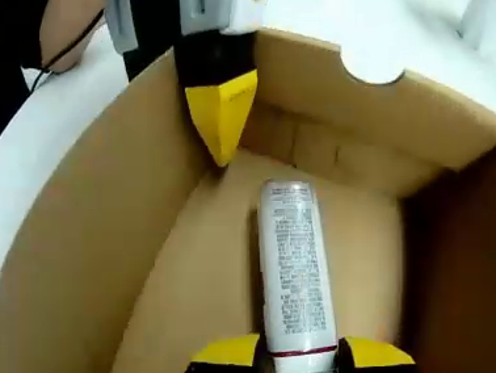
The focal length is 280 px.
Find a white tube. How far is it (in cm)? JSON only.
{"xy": [301, 332], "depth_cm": 10.9}
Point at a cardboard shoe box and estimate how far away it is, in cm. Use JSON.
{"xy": [470, 262], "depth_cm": 11.7}
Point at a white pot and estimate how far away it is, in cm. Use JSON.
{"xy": [484, 28], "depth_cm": 32.2}
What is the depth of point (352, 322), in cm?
14.2
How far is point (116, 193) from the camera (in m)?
0.095
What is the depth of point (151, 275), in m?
0.140
